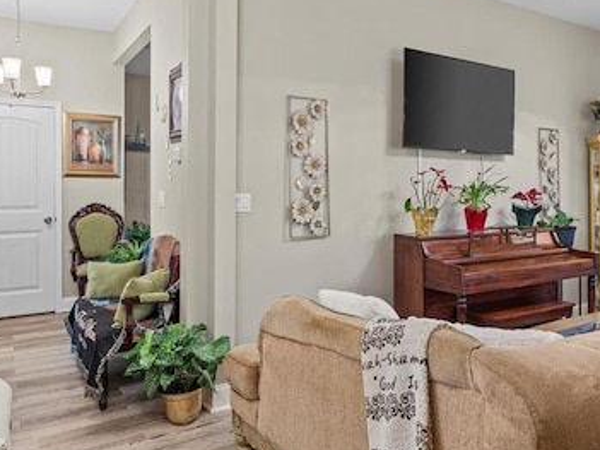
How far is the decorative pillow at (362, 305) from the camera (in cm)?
187.8
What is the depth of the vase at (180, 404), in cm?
279.3
